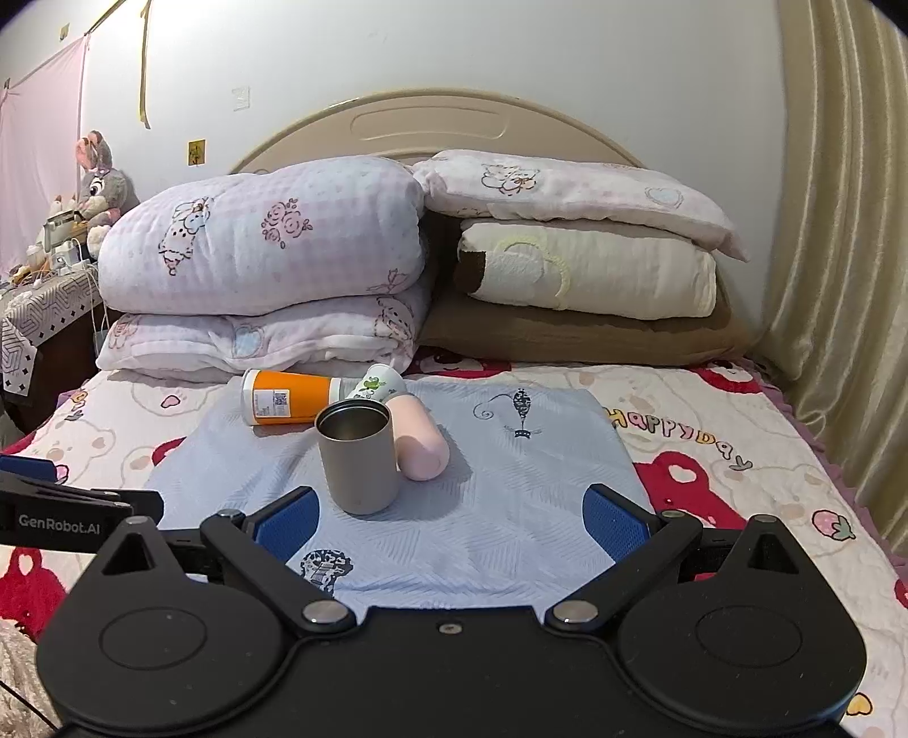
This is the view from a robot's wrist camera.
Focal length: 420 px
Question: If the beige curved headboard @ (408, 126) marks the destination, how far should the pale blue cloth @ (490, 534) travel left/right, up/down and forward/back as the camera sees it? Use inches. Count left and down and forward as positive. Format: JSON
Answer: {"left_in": 6.1, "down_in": -33.1, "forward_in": 20.7}

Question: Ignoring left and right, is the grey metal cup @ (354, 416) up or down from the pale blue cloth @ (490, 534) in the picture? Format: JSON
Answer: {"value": "up"}

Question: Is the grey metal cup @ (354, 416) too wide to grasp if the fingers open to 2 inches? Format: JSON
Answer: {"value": true}

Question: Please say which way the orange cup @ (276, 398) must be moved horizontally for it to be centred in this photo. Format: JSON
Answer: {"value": "right"}

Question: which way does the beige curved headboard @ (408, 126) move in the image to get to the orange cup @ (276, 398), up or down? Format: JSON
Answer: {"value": "down"}

